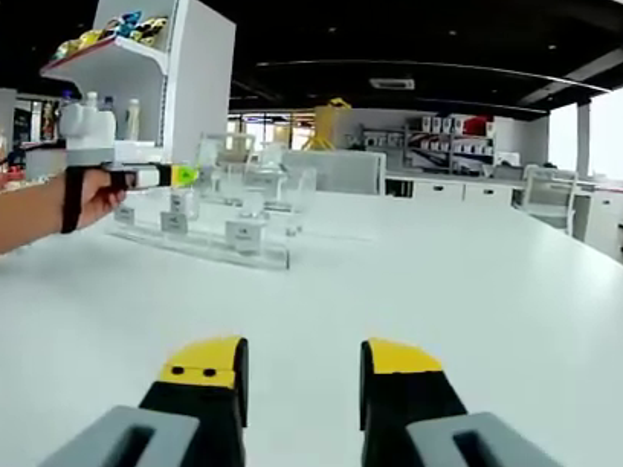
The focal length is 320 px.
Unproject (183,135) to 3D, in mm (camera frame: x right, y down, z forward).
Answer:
(-1300, -970, 2985)

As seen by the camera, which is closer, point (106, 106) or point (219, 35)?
point (106, 106)

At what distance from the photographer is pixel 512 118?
4.86 meters

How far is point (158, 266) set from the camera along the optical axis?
36.7 cm

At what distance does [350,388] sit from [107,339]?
18.1cm

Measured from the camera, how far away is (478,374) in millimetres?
194

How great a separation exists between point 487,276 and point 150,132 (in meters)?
1.27

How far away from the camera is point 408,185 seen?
2.53m

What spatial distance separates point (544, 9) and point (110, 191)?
412.5 centimetres

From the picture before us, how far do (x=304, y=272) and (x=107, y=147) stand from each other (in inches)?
11.22

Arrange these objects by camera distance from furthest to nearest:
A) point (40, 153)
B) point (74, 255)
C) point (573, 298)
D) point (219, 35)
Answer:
point (219, 35)
point (40, 153)
point (74, 255)
point (573, 298)

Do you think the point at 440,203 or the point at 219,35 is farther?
the point at 219,35

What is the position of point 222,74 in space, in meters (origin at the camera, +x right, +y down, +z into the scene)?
(-1.069, -1.865, 3.384)

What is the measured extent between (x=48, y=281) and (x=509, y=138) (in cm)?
636.1

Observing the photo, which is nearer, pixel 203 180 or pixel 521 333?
pixel 521 333

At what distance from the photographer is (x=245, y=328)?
257 mm

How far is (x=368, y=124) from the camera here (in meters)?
5.79

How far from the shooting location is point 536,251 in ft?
1.59

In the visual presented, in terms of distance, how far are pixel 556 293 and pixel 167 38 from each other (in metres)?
1.46

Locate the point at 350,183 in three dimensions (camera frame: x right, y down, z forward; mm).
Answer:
(152, -192, 1240)

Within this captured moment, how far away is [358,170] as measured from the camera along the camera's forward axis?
122.9 cm

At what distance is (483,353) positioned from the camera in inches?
8.58

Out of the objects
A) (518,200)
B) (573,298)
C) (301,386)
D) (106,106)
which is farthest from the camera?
(518,200)
